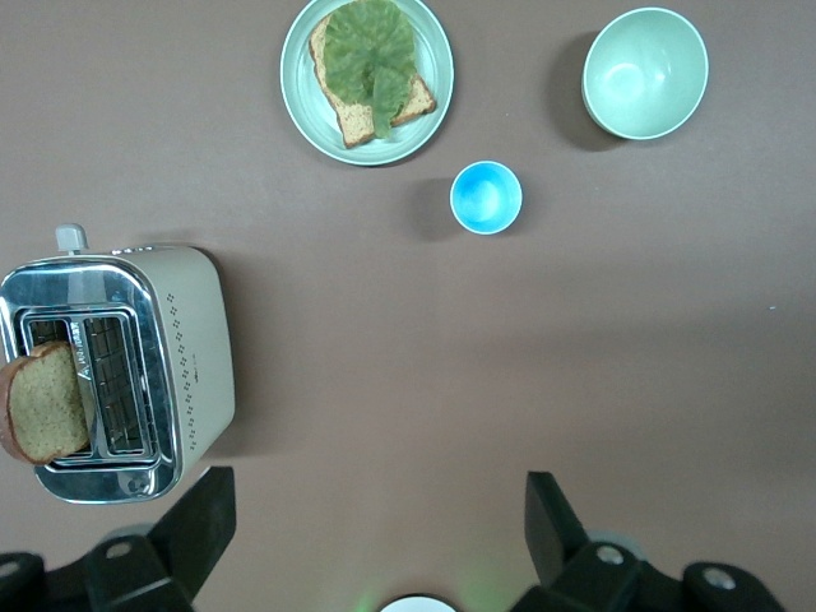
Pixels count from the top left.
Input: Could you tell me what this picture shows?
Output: A view from above of a tabletop with a slice of bread in a toaster, a plate holding bread topped with a green leaf, a blue cup, a light green bowl, and dark gripper parts along the bottom edge.
Input: Give the horizontal offset in the image from the fingertips to the toaster at pixel (193, 356). In centimeters, please.
Output: left by 22.4cm
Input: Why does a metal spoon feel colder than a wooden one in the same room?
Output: Metal conducts heat away from your hand faster than wood does.
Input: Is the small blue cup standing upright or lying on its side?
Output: The small blue cup is standing upright.
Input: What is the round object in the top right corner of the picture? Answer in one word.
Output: Bowl
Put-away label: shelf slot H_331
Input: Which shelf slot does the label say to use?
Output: Shelf slot H_331
